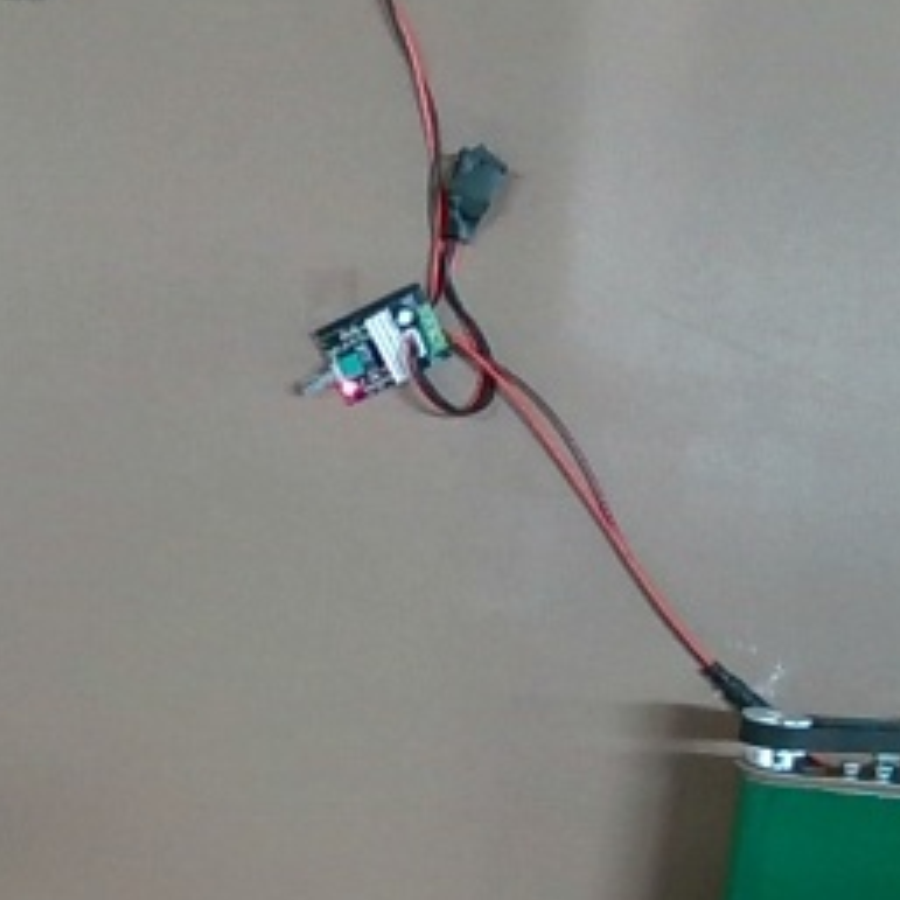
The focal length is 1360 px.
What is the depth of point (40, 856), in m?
0.61
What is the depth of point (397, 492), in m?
0.60
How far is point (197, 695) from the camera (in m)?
0.60
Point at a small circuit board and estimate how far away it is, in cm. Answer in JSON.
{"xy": [386, 334], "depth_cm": 57.7}
